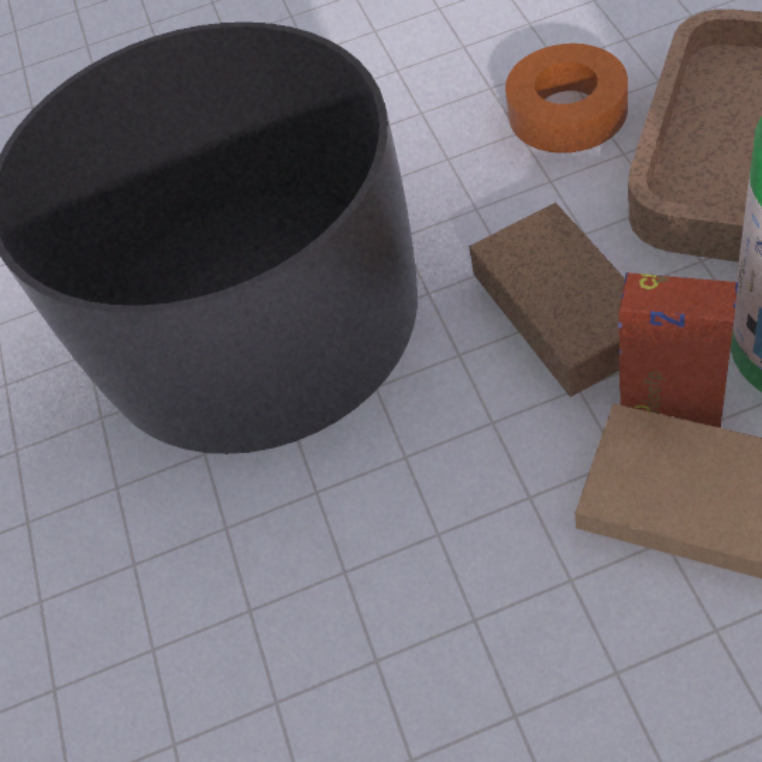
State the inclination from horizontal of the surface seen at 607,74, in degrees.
0
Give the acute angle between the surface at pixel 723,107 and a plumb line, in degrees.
90
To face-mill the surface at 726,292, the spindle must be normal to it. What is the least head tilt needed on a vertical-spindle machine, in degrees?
0
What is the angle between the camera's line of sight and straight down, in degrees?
37
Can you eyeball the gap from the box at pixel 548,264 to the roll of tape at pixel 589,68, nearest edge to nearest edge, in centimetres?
5.4
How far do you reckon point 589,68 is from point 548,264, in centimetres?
13.6
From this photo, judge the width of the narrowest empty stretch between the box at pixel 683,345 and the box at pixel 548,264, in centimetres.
0.7
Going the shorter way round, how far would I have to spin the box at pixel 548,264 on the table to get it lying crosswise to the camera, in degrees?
63
